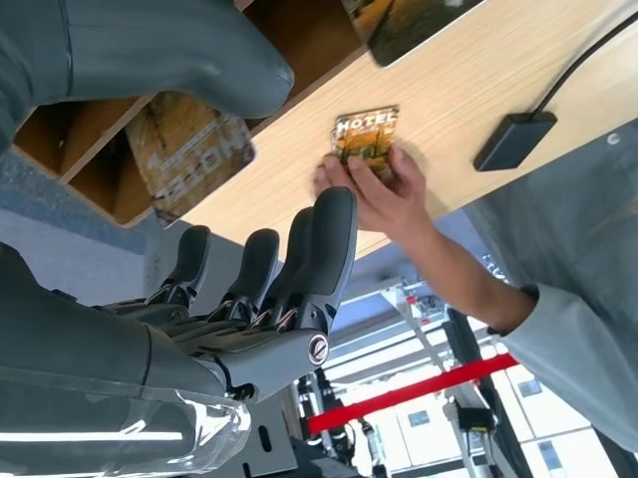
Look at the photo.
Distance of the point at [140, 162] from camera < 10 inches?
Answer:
yes
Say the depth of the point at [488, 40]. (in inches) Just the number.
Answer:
13.1
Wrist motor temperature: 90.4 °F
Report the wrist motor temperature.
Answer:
The wrist motor temperature is 90.4 °F.
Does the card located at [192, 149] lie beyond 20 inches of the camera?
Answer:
no
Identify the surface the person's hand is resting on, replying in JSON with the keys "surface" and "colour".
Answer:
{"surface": "wooden table", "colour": "light brown"}
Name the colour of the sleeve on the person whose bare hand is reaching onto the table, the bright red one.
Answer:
The sleeve is grey, not red.
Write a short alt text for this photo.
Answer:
Robot hand near a person's hand at a wooden table
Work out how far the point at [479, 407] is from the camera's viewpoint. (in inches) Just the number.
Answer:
93.1
